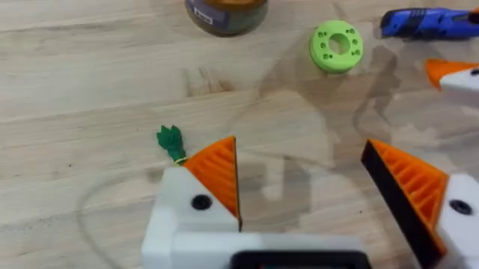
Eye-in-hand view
**Question:** How wide is the small dark-green vegetable at x=171, y=142 where the fingers would close on it, in centimeters?
**Answer:** Roughly 3.1 cm

**Question:** How long does the small dark-green vegetable at x=171, y=142 measure from end to end, in centimeters?
**Answer:** Roughly 5.1 cm

**Question:** The small dark-green vegetable at x=171, y=142 is how far from the camera, in centimeters?
**Answer:** Roughly 38.9 cm

